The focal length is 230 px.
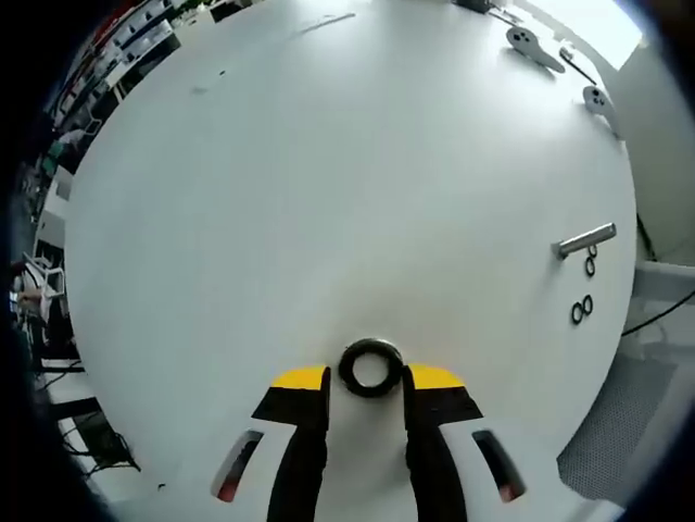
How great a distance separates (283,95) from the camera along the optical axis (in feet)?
0.531

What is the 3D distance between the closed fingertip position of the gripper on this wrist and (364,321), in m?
0.019

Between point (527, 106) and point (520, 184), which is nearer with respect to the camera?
point (520, 184)

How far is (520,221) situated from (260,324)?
0.190 m

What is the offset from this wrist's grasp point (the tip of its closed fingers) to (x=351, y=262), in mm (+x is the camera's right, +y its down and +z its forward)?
(-4, -52, 8)

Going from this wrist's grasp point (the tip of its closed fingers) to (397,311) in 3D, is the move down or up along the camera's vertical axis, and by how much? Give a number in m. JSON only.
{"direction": "up", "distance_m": 0.024}

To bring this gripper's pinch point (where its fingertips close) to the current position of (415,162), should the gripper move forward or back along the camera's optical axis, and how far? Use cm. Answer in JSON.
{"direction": "forward", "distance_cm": 2.0}

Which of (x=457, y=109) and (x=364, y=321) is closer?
(x=364, y=321)

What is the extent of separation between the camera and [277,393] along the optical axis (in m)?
0.079

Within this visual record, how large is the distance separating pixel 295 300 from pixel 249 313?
3.2 centimetres

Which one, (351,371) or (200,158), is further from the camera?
(200,158)

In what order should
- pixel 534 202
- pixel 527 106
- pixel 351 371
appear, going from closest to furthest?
pixel 351 371, pixel 534 202, pixel 527 106

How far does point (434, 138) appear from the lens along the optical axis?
14.9 cm

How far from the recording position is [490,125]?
0.506 ft

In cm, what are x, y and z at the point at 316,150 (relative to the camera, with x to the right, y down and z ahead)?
(-3.3, -8.1, 14.7)

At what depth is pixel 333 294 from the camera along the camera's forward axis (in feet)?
0.422

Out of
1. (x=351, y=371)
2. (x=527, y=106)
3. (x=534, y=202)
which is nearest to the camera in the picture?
(x=351, y=371)

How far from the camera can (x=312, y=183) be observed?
0.142m

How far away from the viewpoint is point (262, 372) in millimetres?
120

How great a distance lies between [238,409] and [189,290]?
0.089 m

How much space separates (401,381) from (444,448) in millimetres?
73

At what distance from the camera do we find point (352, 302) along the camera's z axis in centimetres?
12.8

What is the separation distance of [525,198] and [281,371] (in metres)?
0.209

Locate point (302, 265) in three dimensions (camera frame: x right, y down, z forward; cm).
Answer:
(-3.6, 0.1, 13.2)

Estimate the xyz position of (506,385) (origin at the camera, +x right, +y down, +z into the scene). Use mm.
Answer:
(96, 81, 116)

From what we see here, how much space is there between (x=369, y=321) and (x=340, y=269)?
0.111 feet

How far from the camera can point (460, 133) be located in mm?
151
